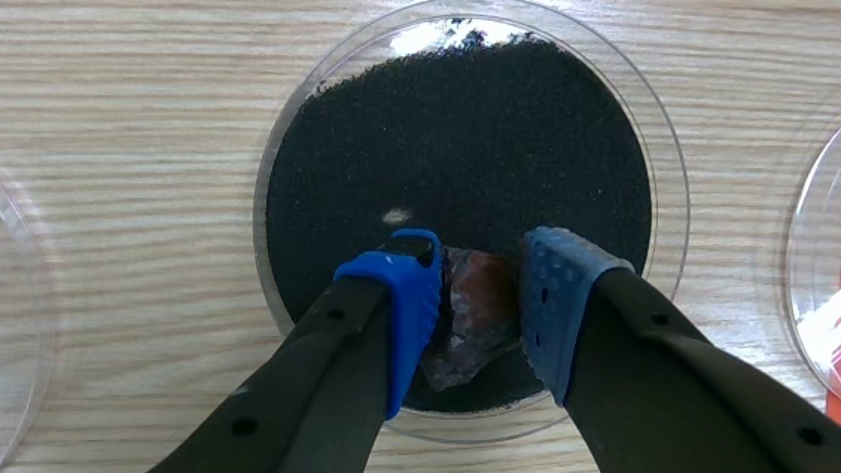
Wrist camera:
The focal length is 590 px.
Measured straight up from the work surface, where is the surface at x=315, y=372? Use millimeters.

41

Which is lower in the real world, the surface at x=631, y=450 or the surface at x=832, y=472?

surface at x=631, y=450

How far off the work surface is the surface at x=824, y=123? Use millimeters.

0

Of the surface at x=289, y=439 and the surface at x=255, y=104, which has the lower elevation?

surface at x=255, y=104

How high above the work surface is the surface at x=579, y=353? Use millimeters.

17

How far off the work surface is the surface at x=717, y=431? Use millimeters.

60

